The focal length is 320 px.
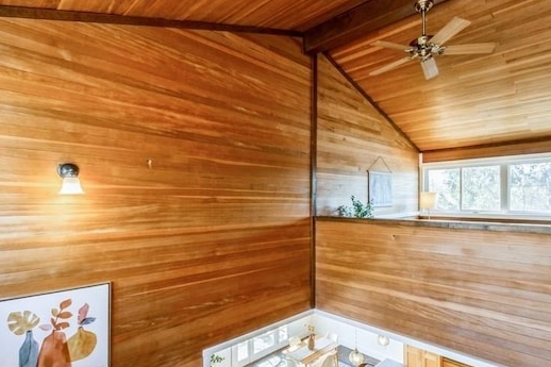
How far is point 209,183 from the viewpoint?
331 cm

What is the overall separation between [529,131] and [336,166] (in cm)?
361

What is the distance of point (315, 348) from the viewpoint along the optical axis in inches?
232

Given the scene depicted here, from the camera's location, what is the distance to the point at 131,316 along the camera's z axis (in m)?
2.82

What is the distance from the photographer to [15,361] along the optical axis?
7.74 feet

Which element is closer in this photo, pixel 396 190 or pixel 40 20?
pixel 40 20

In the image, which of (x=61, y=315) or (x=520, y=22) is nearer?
(x=61, y=315)

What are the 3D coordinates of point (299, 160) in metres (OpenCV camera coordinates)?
(0.33, -0.30, 4.19)

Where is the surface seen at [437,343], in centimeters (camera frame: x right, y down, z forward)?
(163, 160, 296)

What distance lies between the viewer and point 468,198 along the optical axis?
623 cm

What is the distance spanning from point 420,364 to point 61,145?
635cm

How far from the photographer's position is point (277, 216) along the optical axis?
3901 mm

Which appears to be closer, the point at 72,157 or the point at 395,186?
the point at 72,157

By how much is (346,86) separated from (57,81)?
3761 mm

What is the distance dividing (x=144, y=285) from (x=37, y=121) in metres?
1.53

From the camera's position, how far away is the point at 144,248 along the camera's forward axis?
2907mm

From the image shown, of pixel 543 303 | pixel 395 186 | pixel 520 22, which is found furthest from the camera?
pixel 395 186

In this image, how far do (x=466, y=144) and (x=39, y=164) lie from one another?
6.73 metres

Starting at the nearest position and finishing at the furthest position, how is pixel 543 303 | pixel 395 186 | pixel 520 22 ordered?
pixel 543 303, pixel 520 22, pixel 395 186

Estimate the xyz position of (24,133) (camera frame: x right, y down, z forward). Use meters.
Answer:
(-1.77, -0.35, 2.43)

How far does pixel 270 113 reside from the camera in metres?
3.91

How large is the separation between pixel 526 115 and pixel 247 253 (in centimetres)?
490

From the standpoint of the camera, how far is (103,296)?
105 inches
